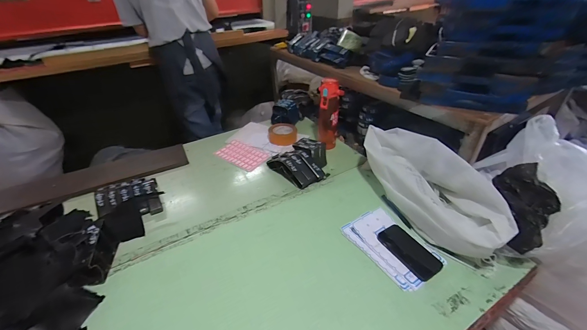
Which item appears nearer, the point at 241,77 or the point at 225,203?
the point at 225,203

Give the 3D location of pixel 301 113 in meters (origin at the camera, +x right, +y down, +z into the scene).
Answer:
(0.039, -0.242, 1.227)

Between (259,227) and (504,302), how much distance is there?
1.943 ft

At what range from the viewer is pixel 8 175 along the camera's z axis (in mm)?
1235

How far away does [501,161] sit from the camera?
712mm

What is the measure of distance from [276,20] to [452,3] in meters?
1.531

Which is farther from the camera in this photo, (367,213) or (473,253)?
(367,213)

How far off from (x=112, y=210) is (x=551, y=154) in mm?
1167

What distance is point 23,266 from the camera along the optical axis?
0.540 metres

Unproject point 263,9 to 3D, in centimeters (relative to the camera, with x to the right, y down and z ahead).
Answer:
(-21.7, -112.3, 188.0)

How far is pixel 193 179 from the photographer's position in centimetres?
92.9

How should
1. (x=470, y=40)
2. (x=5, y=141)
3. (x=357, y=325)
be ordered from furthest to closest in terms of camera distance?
(x=5, y=141), (x=470, y=40), (x=357, y=325)

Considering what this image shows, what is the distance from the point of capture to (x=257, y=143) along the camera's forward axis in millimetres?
1078

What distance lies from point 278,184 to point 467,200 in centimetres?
53.9

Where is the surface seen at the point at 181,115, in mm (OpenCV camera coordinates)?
(-599, -265, 1391)

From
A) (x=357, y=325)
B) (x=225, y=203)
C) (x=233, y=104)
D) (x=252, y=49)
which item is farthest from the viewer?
(x=233, y=104)

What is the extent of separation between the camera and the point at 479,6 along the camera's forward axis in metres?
0.525

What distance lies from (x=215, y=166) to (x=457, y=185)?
0.791m

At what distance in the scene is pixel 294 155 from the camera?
0.893 meters

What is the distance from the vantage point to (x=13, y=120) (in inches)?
47.15

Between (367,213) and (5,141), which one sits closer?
(367,213)

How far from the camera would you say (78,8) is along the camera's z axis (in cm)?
149.8

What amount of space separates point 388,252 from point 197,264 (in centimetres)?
47.1
